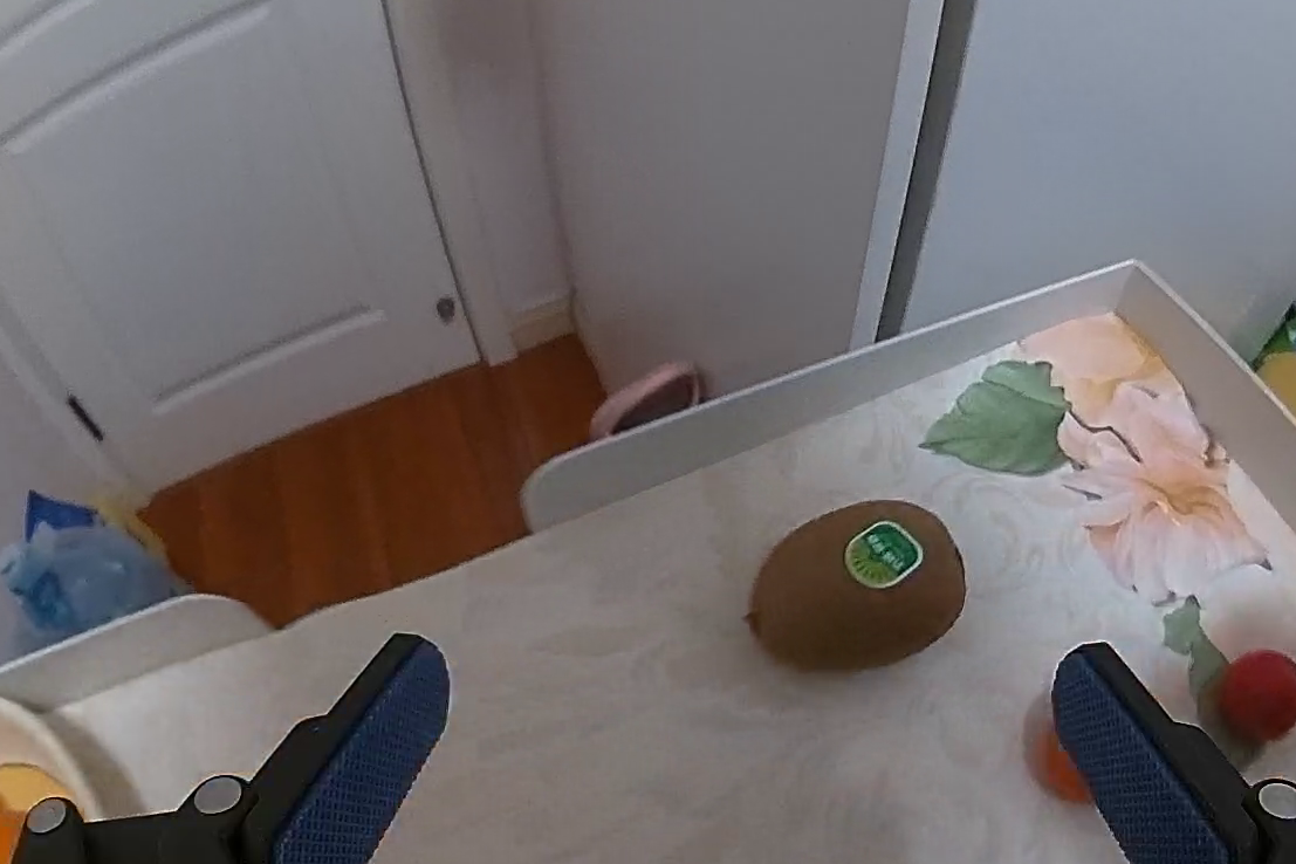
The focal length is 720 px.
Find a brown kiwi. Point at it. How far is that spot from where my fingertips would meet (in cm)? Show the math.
Where the fingertips would meet: at (753, 626), depth ≈ 13.1 cm
Brown kiwi: at (859, 585), depth ≈ 19.0 cm
Forward = object depth - fingertip depth = 19.0 - 13.1 = 5.9 cm
Right of the fingertips ≈ 2.9 cm
Down from the fingertips ≈ 0.5 cm
Total distance = √(forward² + right² + down²) = √(5.9² + 2.9² + 0.5²) = 6.6 cm
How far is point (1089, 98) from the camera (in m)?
0.306
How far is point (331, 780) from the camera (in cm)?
6.8
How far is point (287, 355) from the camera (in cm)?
102.9
